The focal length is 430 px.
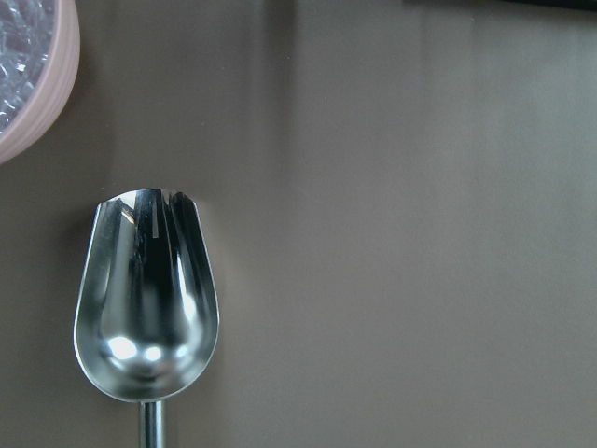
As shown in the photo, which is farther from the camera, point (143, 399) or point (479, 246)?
point (479, 246)

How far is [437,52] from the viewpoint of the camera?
34.3cm

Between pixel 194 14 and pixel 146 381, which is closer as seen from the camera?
pixel 146 381

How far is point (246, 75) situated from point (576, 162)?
0.905ft

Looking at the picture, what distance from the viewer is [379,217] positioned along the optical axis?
0.343 m

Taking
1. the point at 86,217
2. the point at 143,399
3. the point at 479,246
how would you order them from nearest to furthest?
the point at 143,399
the point at 86,217
the point at 479,246

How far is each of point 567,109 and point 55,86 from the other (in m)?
0.375

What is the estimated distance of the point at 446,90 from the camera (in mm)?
344

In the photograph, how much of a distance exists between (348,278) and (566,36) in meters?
0.265

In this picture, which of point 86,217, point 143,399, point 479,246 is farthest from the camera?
point 479,246

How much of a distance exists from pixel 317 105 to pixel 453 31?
12.5 centimetres

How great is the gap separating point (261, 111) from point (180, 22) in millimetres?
90

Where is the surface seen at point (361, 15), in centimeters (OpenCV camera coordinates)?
(4.8, -16.2, 33.8)

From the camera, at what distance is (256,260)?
337 mm

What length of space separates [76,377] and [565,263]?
0.399 meters

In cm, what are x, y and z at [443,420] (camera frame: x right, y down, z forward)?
(11.7, 16.1, 35.0)

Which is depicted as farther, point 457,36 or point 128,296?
point 457,36

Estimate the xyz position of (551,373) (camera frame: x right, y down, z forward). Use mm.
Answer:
(208, 125, 355)

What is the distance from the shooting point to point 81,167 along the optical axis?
0.326 meters

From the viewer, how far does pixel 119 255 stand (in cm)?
30.8

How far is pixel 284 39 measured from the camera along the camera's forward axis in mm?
334

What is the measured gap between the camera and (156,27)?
0.328 m

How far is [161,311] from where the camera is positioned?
309 mm
